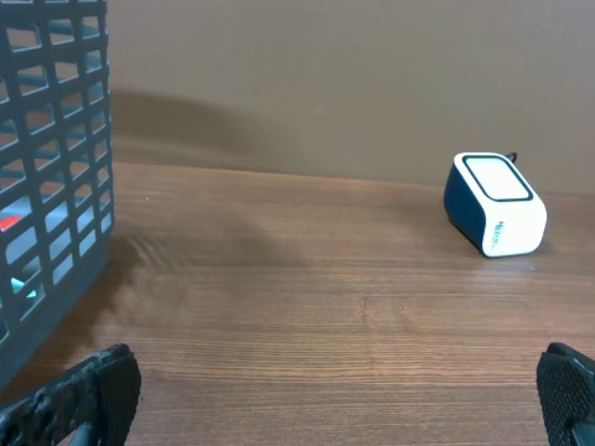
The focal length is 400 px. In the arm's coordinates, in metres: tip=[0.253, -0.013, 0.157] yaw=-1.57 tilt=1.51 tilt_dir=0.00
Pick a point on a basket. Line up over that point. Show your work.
Basket: pixel (26, 123)
Going straight down, the gripper lands: below the image
Gap right in the image ~ -0.171 m
Gap up in the image ~ 0.148 m
Image right, in the arm's axes = (cos(yaw), sin(yaw)) = (cos(-1.57), sin(-1.57)) = (0.001, -1.000)
Image up, in the arm's axes = (-sin(yaw), cos(yaw)) = (1.000, 0.001)
Move = gap right * image right + gap up * image up = -0.171 * (0.001, -1.000) + 0.148 * (1.000, 0.001) = (0.148, 0.171) m
Target = tip + move = (0.253, -0.013) + (0.148, 0.171) = (0.401, 0.158) m
Length of the move = sqrt(0.148**2 + 0.171**2) = 0.226 m
Lined up already (within 0.02 m)? 0.226 >= 0.02, so no
